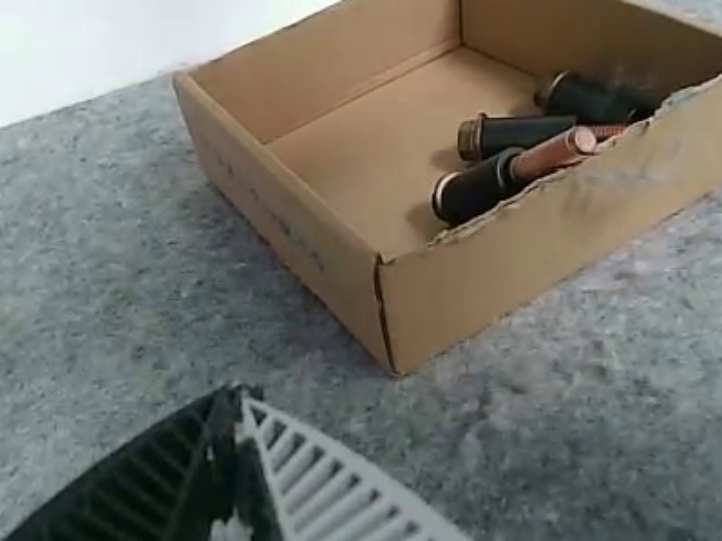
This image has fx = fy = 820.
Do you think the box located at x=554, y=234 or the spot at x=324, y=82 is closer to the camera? the box located at x=554, y=234
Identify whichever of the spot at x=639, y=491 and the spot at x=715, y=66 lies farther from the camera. the spot at x=715, y=66
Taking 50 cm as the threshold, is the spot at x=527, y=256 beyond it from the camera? no
